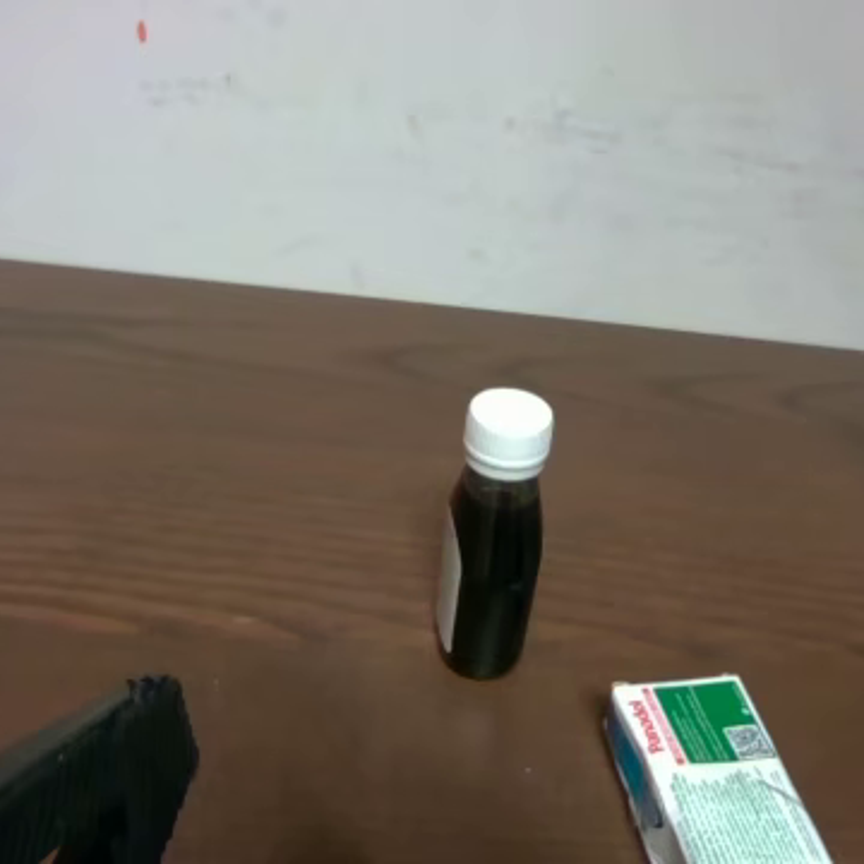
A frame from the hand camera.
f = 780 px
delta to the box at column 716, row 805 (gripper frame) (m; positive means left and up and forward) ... (-0.055, -0.138, 0.095)
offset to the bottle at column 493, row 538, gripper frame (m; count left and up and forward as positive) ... (0.016, -0.083, 0.161)
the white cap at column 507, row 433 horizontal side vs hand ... left
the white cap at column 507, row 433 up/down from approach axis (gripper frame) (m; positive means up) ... -0.042
